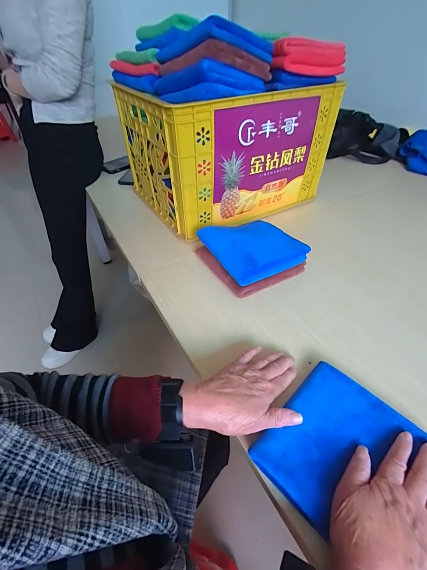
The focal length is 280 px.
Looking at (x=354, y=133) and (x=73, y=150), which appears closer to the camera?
(x=73, y=150)

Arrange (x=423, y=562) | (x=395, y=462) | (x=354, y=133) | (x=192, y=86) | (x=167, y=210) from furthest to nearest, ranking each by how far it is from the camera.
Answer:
1. (x=354, y=133)
2. (x=167, y=210)
3. (x=192, y=86)
4. (x=395, y=462)
5. (x=423, y=562)

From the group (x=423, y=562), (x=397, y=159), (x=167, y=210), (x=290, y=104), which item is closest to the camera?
(x=423, y=562)

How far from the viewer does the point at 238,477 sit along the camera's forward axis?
3.364ft

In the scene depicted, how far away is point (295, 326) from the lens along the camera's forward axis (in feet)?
1.546

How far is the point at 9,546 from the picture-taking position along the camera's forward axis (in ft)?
0.419

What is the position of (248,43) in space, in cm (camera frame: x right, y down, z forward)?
(7.2, -50.2, 57.7)

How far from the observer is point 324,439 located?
12.84 inches

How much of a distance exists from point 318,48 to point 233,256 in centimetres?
50.0

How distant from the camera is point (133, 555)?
18.9cm

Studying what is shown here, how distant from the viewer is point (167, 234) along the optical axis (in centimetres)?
72.4

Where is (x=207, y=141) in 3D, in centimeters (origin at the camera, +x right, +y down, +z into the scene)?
(-1.3, -29.7, 57.6)

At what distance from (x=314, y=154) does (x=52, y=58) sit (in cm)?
78.0

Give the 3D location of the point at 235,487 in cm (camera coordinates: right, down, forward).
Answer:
(8.1, 73.7, 100.9)

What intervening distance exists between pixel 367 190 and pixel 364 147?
0.536 m

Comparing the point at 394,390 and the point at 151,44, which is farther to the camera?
the point at 151,44

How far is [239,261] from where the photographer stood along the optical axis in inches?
20.97

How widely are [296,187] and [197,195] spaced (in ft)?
1.115

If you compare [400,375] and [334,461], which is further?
[400,375]

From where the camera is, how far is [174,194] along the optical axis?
637 mm

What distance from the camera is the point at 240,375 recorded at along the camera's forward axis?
358 mm

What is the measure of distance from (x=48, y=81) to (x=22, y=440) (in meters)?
1.006

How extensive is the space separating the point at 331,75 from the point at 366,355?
0.665 m
